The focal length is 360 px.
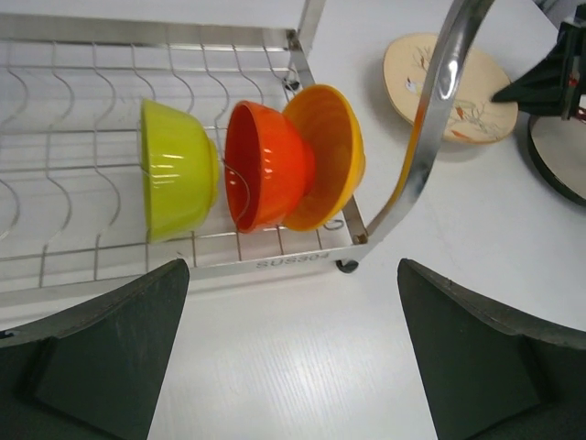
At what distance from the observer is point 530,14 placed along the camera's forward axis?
2.420 feet

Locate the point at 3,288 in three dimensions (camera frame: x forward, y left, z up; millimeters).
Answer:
(304, 250, -53)

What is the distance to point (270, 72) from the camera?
0.477m

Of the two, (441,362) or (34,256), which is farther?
(34,256)

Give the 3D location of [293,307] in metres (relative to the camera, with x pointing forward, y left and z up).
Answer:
(0.352, 0.002, -0.080)

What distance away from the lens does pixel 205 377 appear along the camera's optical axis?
0.310 meters

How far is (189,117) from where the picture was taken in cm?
27.1

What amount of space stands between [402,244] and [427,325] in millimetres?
301

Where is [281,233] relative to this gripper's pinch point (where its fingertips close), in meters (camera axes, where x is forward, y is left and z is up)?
(0.230, 0.014, 0.009)

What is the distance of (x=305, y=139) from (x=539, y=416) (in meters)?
0.277

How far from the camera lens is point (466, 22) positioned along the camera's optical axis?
195mm

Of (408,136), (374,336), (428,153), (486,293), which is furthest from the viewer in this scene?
(408,136)

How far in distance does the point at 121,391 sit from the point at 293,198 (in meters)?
0.215

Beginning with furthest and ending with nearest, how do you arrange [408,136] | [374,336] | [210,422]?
[408,136] → [374,336] → [210,422]

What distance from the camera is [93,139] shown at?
0.384 meters

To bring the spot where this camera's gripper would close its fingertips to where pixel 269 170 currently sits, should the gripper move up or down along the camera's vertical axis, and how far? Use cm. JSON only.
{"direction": "up", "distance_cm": 5.8}

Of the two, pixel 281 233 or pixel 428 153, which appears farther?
pixel 281 233

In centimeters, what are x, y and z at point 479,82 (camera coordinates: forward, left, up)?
(51.2, -26.4, 20.6)

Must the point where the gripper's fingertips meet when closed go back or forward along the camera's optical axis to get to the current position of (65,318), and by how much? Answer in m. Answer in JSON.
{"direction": "back", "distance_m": 0.063}

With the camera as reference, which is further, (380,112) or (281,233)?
(380,112)

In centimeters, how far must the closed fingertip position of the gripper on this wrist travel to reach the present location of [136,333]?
6.6

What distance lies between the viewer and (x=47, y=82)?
15.78 inches

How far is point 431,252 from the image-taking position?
0.412 metres

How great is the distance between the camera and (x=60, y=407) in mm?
70

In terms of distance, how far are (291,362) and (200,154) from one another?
0.202m

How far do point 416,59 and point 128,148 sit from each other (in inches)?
16.26

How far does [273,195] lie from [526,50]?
0.668 metres
